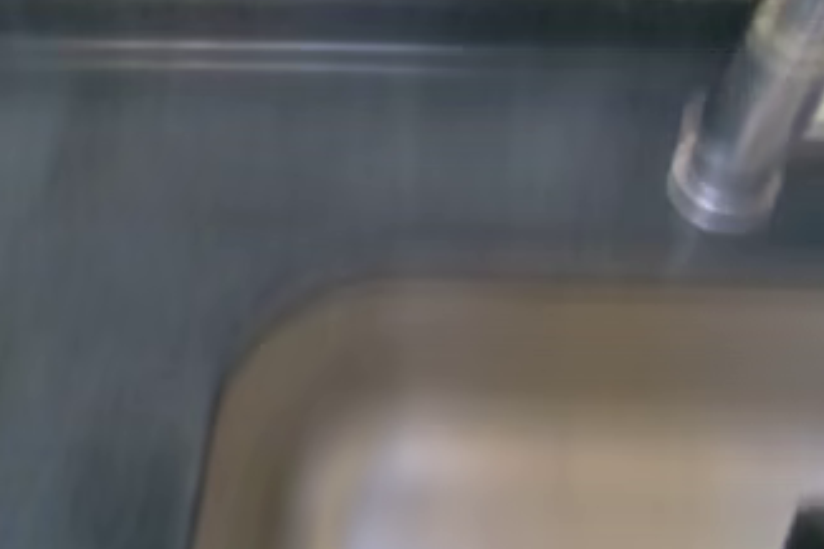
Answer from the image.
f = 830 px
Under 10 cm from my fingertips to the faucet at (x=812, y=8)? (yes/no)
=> No
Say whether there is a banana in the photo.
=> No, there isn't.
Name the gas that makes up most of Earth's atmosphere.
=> Nitrogen
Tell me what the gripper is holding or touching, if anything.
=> Nothing that can be seen.
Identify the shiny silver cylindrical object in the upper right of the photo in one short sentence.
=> It looks like the base of a metal faucet.
